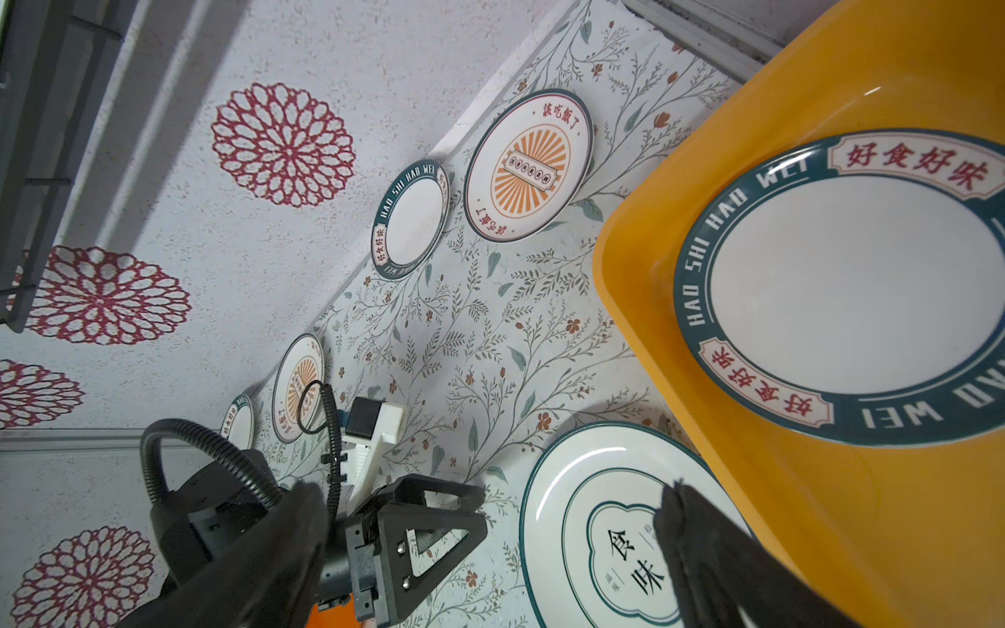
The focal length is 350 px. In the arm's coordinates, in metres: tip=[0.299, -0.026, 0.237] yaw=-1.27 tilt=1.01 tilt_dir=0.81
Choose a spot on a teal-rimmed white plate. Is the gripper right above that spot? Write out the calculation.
Teal-rimmed white plate: pixel (591, 557)
Spot straight below the gripper: (677, 467)
Offset right in the picture ≈ -0.079 m
Offset up in the picture ≈ -0.065 m
Picture right, in the arm's axes = (cos(yaw), sin(yaw)) = (cos(-1.27), sin(-1.27)) = (0.296, -0.955)
Picture up, in the arm's axes = (-sin(yaw), cos(yaw)) = (0.955, 0.296)
Move = offset right × picture right + offset up × picture up = -0.079 × (0.296, -0.955) + (-0.065) × (0.955, 0.296) = (-0.085, 0.056) m
New position = tip + move = (0.299, -0.026) + (-0.085, 0.056) = (0.214, 0.030) m
Distance to move = √((-0.085)² + 0.056²) = 0.102 m
Lined up (within 0.02 m)? 0.102 ≥ 0.02, so no
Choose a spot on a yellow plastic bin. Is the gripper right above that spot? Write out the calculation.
Yellow plastic bin: pixel (884, 524)
Spot straight below the gripper: (677, 467)
Offset right in the picture ≈ 0.099 m
Offset up in the picture ≈ -0.024 m
Picture right, in the arm's axes = (cos(yaw), sin(yaw)) = (cos(-1.27), sin(-1.27)) = (0.296, -0.955)
Picture up, in the arm's axes = (-sin(yaw), cos(yaw)) = (0.955, 0.296)
Move = offset right × picture right + offset up × picture up = 0.099 × (0.296, -0.955) + (-0.024) × (0.955, 0.296) = (0.006, -0.102) m
New position = tip + move = (0.299, -0.026) + (0.006, -0.102) = (0.305, -0.128) m
Distance to move = √(0.006² + (-0.102)²) = 0.102 m
Lined up (within 0.02 m)? 0.102 ≥ 0.02, so no
